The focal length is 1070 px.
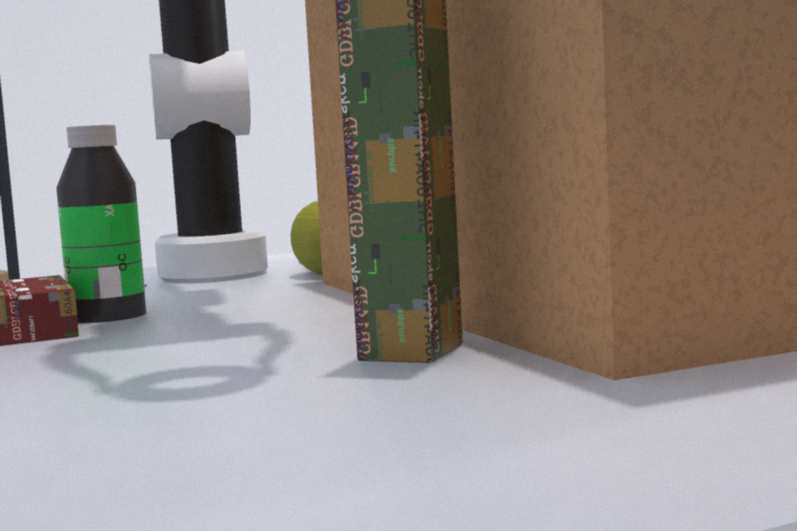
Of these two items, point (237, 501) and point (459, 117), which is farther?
point (459, 117)

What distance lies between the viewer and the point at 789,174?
0.462m

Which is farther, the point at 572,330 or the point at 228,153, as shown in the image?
the point at 228,153

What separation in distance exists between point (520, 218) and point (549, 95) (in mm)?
63

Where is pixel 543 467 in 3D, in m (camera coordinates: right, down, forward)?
(0.045, 0.062, 0.329)

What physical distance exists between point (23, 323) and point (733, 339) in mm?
383

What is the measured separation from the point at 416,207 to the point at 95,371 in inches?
6.90

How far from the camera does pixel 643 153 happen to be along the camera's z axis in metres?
0.432

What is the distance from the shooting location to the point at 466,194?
54.8 centimetres

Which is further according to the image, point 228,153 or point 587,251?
point 228,153

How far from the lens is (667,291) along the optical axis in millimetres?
443

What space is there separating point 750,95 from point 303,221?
42.6 centimetres

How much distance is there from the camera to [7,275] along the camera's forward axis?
2.027 metres

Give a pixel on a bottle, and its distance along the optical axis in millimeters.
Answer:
[100,228], 657 millimeters

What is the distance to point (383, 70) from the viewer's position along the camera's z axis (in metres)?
0.479

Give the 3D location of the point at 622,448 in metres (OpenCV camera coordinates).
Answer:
(0.072, 0.059, 0.344)

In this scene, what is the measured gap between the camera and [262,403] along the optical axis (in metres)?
0.431

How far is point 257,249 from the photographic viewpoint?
85.2 cm
